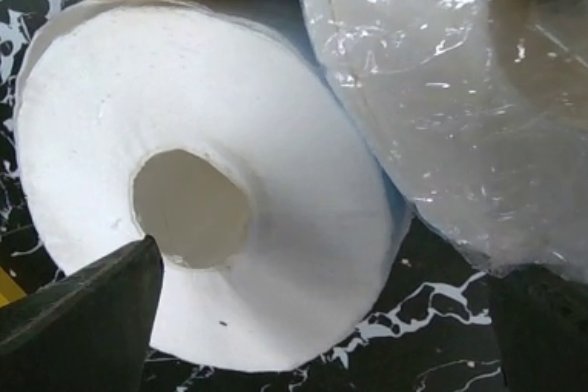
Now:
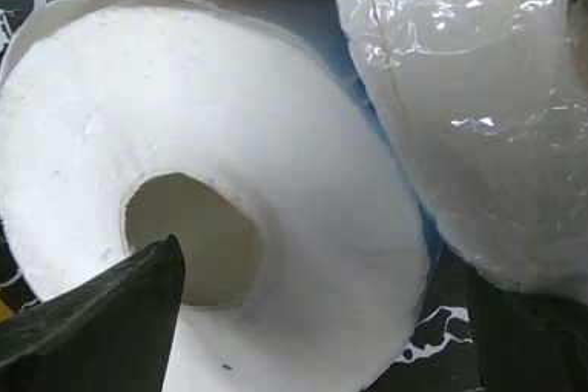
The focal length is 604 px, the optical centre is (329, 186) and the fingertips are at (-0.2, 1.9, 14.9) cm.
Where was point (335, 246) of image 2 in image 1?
[314, 209]
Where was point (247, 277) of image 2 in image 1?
[238, 241]
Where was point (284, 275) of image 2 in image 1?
[271, 237]
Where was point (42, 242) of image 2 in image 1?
[61, 213]
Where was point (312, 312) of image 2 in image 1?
[296, 270]
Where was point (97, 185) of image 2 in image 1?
[108, 162]
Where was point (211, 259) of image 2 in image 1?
[207, 225]
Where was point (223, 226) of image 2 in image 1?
[216, 196]
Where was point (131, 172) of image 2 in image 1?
[137, 150]
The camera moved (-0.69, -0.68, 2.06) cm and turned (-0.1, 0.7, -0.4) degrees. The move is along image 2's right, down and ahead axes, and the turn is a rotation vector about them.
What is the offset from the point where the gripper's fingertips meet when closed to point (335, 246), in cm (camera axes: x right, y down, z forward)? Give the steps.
In image 1: (314, 209)
Lens distortion: small
Corrected for the turn = (314, 209) rotated by (0.1, -0.7, 0.4) degrees = (306, 208)
Disparity in y = 208 − 246 = -38 px
Pixels from centre = 208 − 186 = 22 px
Depth = (focal length × move down − pixels from centre × move ahead) ÷ disparity = (604 × (-0.68) − 22 × 2.06) ÷ (-38) = (-410.72 − 45.32) ÷ (-38) = -456.04 ÷ (-38) = 12.0 cm
Right of the camera = (x − centre x) × depth ÷ focal length = (335 − 329) × 12.0 ÷ 604 = 0.1 cm
Down from the camera = (y − centre y) × depth ÷ focal length = (246 − 186) × 12.0 ÷ 604 = 1.2 cm
Offset = (right, down, depth) − fingertips = (0.1, 1.2, 12.0) − (-0.2, 1.9, 14.9) = (0.3, -0.7, -2.9) cm
Is that point where the fingertips would close? no
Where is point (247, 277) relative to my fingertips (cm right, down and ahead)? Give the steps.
In image 1: (238, 241)
Lens distortion: small
Corrected for the turn = (238, 241) rotated by (0.1, -0.7, 0.4) degrees = (230, 239)
Disparity in y = 239 − 277 = -38 px
Pixels from centre = 239 − 186 = 53 px
Depth = (focal length × move down − pixels from centre × move ahead) ÷ disparity = (604 × (-0.68) − 53 × 2.06) ÷ (-38) = (-410.72 − 109.18) ÷ (-38) = -519.9 ÷ (-38) = 13.7 cm
Right of the camera = (x − centre x) × depth ÷ focal length = (247 − 329) × 13.7 ÷ 604 = -1.9 cm
Down from the camera = (y − centre y) × depth ÷ focal length = (277 − 186) × 13.7 ÷ 604 = 2.1 cm
Offset = (right, down, depth) − fingertips = (-1.9, 2.1, 13.7) − (-0.2, 1.9, 14.9) = (-1.7, 0.2, -1.2) cm
Is that point where the fingertips would close? yes
